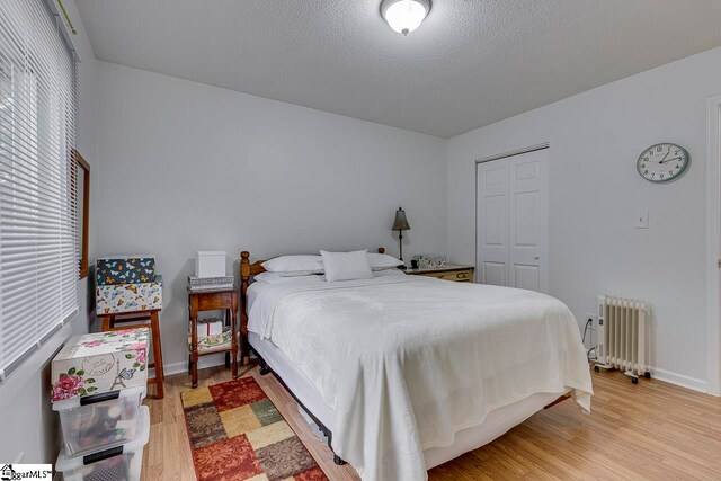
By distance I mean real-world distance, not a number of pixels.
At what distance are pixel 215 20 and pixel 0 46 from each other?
4.33 ft

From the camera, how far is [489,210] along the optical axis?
13.9ft

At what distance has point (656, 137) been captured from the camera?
2.76 metres

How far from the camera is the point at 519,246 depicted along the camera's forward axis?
3.89 meters

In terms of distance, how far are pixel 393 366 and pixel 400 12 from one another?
1884 millimetres

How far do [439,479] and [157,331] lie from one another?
2124 millimetres

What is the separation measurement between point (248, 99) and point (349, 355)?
274cm

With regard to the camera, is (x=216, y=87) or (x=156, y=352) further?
(x=216, y=87)

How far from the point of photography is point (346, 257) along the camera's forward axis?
316cm

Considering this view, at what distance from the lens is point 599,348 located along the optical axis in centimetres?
298

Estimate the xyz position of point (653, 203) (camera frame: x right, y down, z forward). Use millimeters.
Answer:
(2424, -307, 2773)

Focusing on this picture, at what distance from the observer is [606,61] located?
2.61 m

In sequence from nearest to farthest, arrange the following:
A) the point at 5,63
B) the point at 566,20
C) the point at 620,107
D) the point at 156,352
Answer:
the point at 5,63, the point at 566,20, the point at 156,352, the point at 620,107

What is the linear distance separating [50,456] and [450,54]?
10.5 ft

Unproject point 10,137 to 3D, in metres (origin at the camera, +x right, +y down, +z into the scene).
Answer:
(-1.16, -0.34, 1.11)

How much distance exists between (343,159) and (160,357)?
8.36ft

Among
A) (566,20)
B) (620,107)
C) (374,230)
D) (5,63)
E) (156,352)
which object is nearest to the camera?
(5,63)

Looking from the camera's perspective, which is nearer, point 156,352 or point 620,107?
point 156,352

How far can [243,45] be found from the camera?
2379mm

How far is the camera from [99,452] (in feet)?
4.64

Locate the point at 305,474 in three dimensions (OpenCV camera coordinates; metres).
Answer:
(-0.27, 1.14, 1.64)

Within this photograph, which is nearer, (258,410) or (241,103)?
(258,410)

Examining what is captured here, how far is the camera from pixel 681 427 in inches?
80.4
